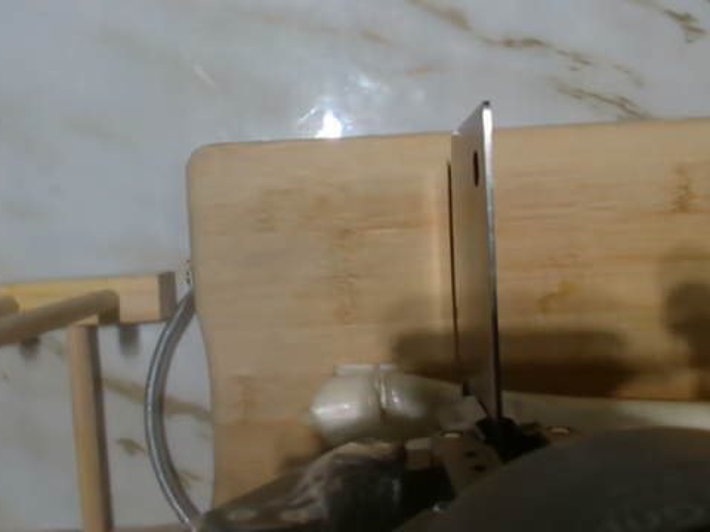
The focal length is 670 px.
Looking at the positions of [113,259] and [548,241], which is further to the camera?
[113,259]

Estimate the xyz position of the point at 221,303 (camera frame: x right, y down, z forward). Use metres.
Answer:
(-0.056, 0.016, 0.282)

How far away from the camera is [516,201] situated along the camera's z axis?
278mm

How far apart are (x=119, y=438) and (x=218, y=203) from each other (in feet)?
0.381

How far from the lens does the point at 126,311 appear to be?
281mm

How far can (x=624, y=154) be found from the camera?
0.906ft

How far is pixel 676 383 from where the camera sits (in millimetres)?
279

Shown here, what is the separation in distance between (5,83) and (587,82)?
257mm

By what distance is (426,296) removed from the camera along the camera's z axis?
280mm

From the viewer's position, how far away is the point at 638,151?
0.276 metres

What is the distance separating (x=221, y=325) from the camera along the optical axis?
28.2cm

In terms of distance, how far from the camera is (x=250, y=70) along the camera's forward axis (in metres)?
0.298

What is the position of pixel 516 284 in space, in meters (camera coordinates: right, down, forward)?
(0.068, 0.008, 0.279)

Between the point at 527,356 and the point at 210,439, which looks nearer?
the point at 527,356

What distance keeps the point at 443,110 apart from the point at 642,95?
0.088 m

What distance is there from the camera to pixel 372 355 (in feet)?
0.924

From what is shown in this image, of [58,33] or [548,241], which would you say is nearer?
[548,241]

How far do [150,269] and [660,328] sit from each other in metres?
0.221

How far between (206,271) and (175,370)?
0.052 metres

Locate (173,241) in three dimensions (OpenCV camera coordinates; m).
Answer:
(-0.081, -0.011, 0.300)

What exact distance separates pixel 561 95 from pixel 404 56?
71mm
